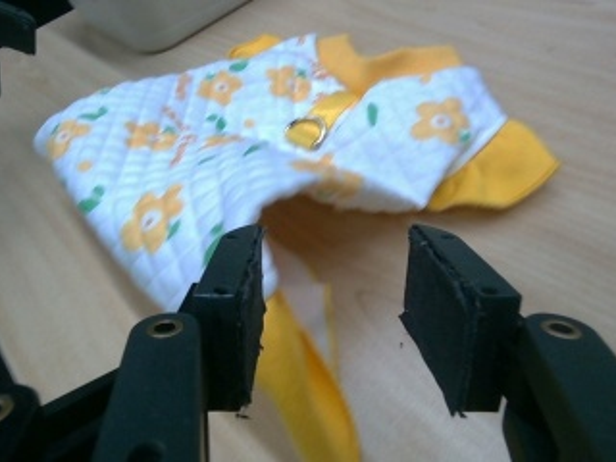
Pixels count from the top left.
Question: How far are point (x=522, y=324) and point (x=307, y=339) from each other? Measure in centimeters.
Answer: Estimated: 9.8 centimeters.

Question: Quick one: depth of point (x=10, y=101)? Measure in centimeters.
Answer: Somewhere near 36.9 centimeters.

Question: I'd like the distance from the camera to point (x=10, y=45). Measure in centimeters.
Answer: About 24.8 centimeters from the camera.

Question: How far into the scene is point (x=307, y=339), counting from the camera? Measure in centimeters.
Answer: About 15.7 centimeters.

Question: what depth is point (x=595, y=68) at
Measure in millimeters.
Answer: That's 250 millimeters.

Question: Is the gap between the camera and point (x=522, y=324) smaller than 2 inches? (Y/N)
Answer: N

